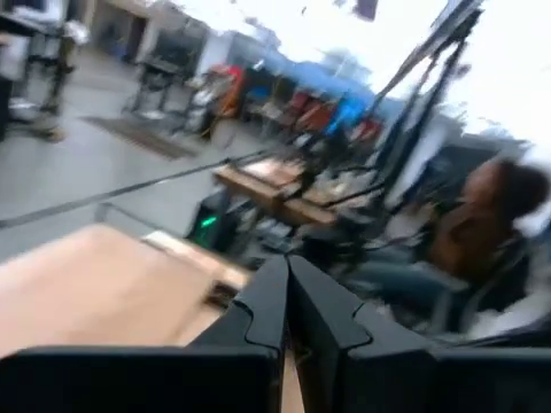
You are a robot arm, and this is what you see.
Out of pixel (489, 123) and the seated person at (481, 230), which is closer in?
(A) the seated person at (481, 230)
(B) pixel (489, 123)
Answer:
A
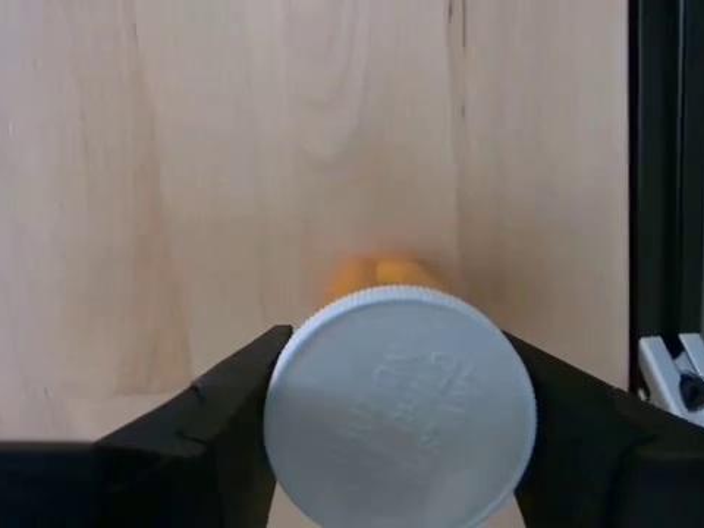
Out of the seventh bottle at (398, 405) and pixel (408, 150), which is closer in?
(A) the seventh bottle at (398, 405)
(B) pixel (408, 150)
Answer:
A
